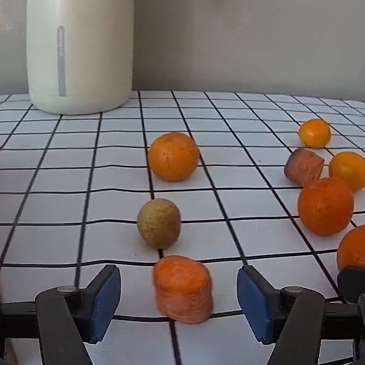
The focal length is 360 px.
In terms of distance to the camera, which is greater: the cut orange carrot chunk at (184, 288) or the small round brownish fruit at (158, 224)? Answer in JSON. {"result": "small round brownish fruit"}
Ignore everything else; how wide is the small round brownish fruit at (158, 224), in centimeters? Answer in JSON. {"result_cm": 2.5}
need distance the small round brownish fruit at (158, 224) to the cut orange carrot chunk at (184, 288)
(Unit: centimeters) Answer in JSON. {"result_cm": 5.6}
